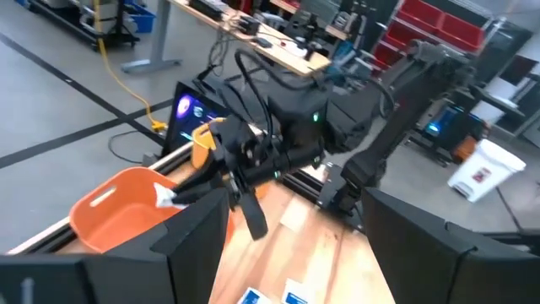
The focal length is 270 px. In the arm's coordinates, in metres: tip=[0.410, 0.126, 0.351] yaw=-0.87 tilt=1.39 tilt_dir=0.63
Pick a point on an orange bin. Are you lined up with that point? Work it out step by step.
Orange bin: at (115, 214)
Going straight down, the gripper lands: below the picture
Offset right in the picture ≈ -0.158 m
Offset up in the picture ≈ 0.246 m
Picture right, in the arm's axes = (cos(yaw), sin(yaw)) = (cos(-0.87), sin(-0.87)) = (0.645, -0.764)
Picture up, in the arm's axes = (-sin(yaw), cos(yaw)) = (0.764, 0.645)
Move = offset right · picture right + offset up · picture up = -0.158 · (0.645, -0.764) + 0.246 · (0.764, 0.645) = (0.086, 0.279) m
New position = tip + move = (0.410, 0.126) + (0.086, 0.279) = (0.496, 0.405) m
Distance to move = √(0.086² + 0.279²) = 0.292 m
Lined up (within 0.02 m)? 0.292 ≥ 0.02, so no
